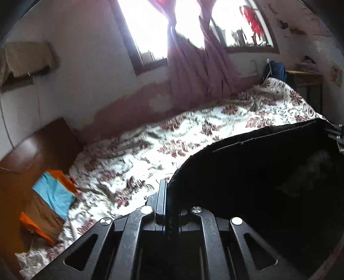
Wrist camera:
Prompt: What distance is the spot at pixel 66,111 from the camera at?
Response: 106.6 centimetres

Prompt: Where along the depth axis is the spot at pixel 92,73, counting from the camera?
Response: 96.0 centimetres

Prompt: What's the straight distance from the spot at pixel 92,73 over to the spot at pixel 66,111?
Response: 50.2 centimetres

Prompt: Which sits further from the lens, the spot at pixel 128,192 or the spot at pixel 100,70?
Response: the spot at pixel 100,70

